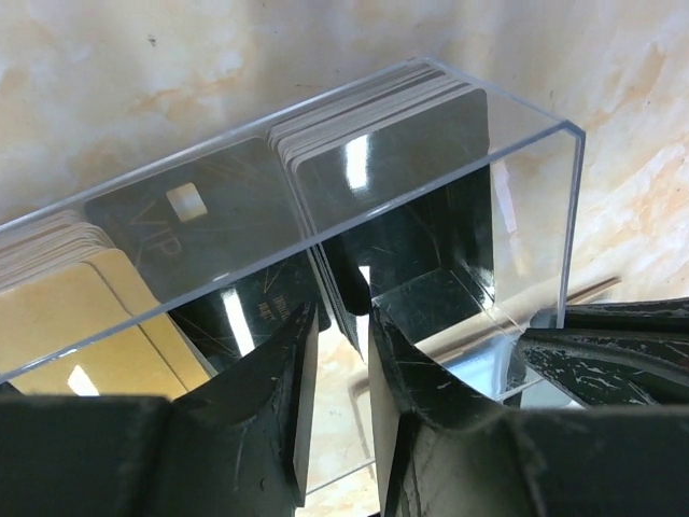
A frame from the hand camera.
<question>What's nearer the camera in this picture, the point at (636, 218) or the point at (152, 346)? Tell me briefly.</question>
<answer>The point at (152, 346) is the nearer one.</answer>
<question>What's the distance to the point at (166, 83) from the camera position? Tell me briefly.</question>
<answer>12.1 cm.</answer>
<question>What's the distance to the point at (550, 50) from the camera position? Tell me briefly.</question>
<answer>The point at (550, 50) sits about 15.6 cm away.</answer>
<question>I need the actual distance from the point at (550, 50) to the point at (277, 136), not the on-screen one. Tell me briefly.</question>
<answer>Somewhere around 9.8 cm.</answer>
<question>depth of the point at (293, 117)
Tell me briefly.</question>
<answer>Looks like 13.6 cm.</answer>
